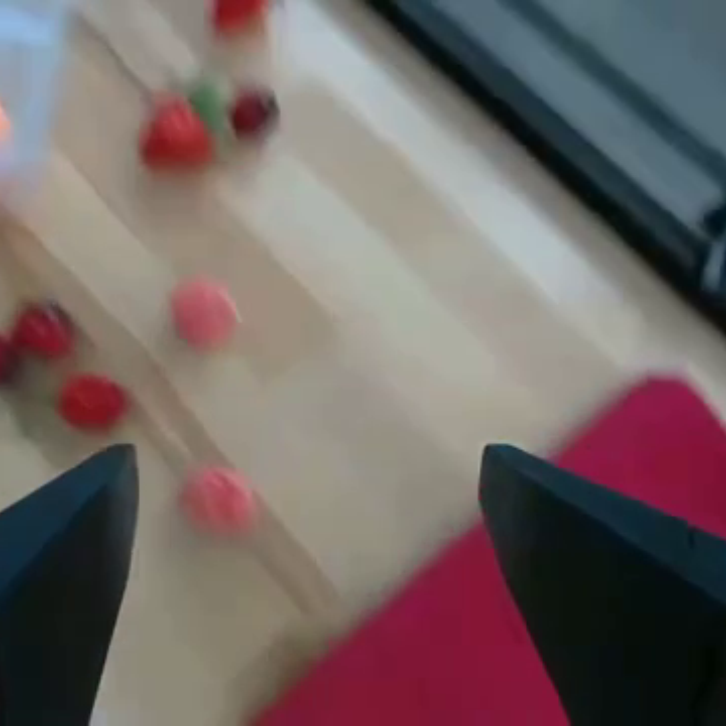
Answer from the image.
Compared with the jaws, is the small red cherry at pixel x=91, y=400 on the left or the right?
Left.

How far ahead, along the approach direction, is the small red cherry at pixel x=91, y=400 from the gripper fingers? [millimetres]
135mm.

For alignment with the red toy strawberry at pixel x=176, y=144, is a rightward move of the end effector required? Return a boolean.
False

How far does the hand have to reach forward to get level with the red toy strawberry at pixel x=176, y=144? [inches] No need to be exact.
8in.

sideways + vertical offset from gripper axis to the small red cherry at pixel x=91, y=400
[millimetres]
78mm left; 46mm down.

